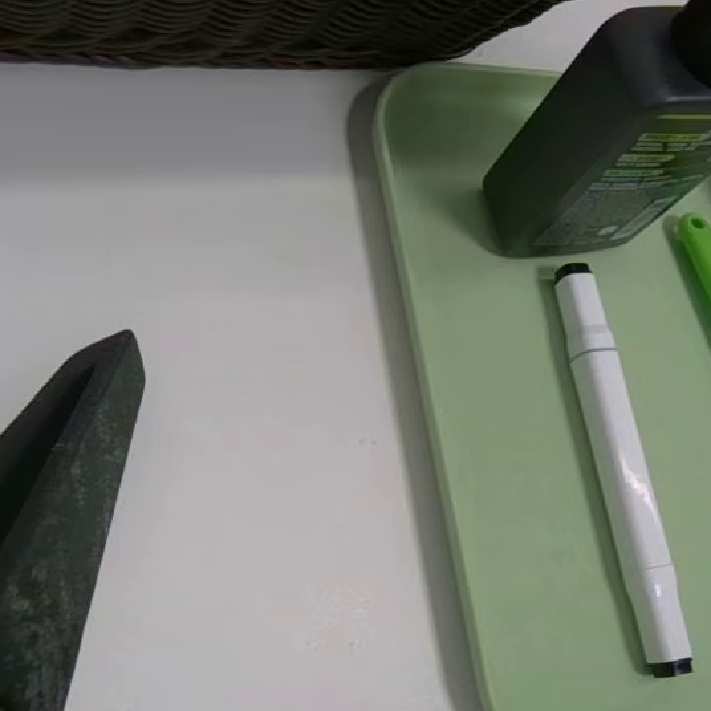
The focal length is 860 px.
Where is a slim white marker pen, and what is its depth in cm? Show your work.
Pixel: (594, 360)
Opposite edges: (571, 264), (673, 675)
Size in pixels = √((673 - 571)² + (675 - 264)²) = 423 px
True size ≈ 15.2 cm
Distance = focal length · true size / size in pixels = 860 · 15.2 / 423 = 30.9 cm
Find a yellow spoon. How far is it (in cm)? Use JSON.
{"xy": [701, 240], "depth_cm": 35.9}
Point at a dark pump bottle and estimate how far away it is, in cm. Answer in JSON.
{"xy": [677, 84], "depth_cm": 24.8}
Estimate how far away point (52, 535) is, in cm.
8.8
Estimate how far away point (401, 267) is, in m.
0.310
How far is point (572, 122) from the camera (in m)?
0.276
